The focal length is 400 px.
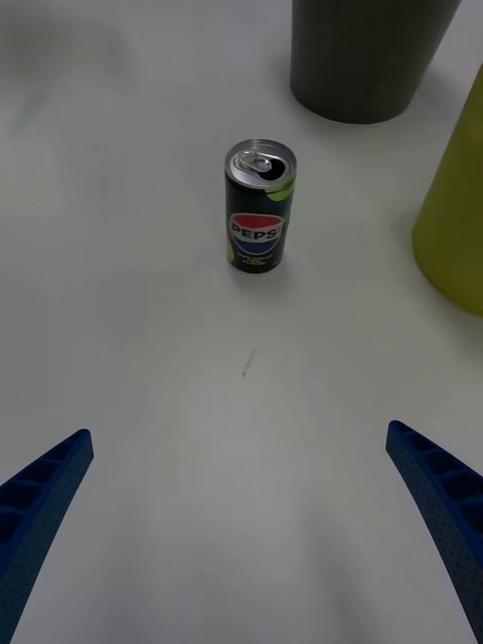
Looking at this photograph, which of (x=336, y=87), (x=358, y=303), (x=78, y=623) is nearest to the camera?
(x=78, y=623)

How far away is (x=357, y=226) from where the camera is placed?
39.1 centimetres

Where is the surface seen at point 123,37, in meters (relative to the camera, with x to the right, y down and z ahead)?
(-0.160, -0.403, 0.547)

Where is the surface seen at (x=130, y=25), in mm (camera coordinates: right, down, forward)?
(-155, -433, 564)

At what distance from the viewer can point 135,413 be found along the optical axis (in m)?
0.293

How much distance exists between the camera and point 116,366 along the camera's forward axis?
31.0 centimetres

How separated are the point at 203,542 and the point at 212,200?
30.5cm

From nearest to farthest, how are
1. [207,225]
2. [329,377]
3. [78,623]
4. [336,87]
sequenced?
[78,623] < [329,377] < [207,225] < [336,87]

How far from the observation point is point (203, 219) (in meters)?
0.388

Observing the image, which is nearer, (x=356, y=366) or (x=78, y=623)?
(x=78, y=623)

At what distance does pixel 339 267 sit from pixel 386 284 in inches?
1.78

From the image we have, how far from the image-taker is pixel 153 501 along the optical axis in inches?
10.41

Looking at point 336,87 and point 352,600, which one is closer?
point 352,600

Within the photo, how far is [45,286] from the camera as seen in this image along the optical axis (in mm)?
343

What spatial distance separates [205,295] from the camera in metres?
0.345

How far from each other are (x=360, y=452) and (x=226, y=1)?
0.686m

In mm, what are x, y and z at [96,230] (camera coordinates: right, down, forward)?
(-134, -89, 375)

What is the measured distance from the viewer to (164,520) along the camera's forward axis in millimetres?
259

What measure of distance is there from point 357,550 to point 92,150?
448 mm

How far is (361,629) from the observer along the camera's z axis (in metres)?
0.235

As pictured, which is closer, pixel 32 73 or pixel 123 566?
pixel 123 566

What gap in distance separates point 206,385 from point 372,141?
1.143 ft

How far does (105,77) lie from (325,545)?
56.6 centimetres
